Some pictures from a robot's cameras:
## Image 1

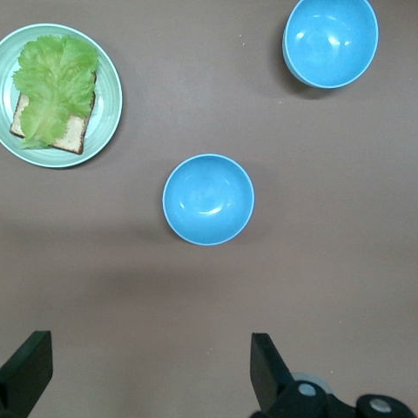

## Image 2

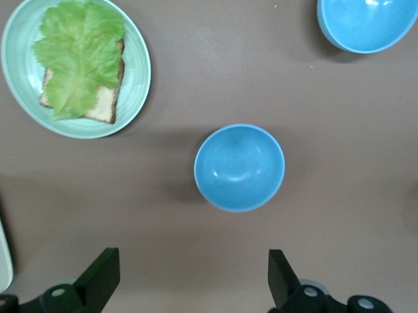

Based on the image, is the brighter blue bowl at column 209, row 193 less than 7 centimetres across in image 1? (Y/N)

N

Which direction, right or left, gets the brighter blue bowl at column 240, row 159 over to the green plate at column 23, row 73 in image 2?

left

